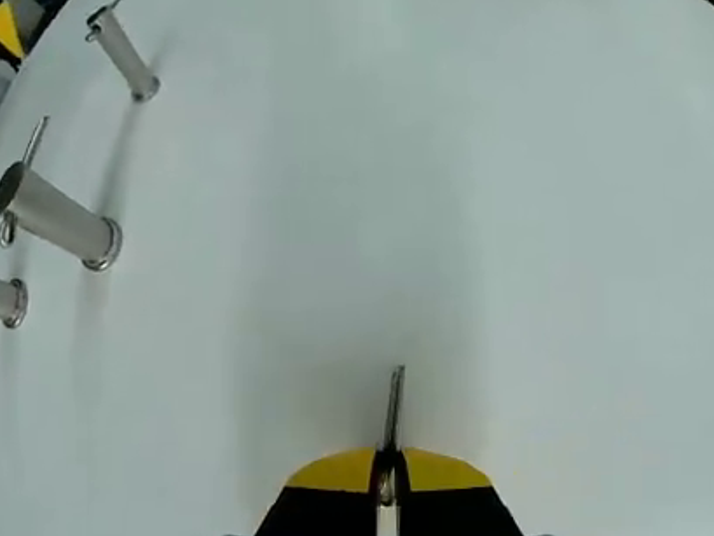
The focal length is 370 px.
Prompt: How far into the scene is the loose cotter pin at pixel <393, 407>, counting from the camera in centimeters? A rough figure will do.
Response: 12

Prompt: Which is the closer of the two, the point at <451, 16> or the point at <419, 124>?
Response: point at <419, 124>

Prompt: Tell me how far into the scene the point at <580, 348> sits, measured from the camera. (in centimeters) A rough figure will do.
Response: 12

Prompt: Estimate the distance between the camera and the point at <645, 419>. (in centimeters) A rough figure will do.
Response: 11

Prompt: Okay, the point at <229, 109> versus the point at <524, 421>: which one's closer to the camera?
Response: point at <524, 421>

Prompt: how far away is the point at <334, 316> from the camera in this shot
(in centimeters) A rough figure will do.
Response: 13

